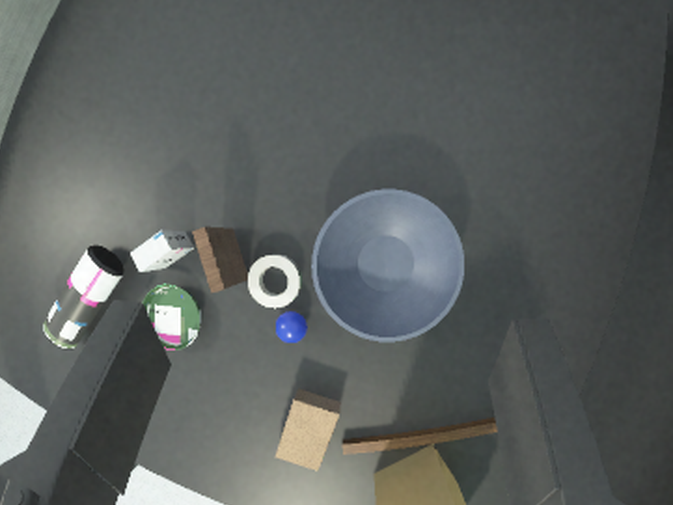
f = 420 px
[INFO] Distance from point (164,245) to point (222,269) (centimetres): 7.3
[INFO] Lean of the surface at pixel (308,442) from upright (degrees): 90
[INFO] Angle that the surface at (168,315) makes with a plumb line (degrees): 90
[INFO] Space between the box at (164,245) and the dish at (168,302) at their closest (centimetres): 1.8
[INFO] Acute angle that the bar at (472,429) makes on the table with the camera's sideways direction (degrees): 7
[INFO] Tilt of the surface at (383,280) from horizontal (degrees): 1
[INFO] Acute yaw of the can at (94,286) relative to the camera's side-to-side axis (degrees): 49
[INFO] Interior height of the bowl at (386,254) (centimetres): 4.4
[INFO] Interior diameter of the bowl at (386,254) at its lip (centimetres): 14.1
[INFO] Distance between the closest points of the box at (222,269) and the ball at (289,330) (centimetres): 5.3
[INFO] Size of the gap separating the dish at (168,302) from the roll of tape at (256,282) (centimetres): 6.6
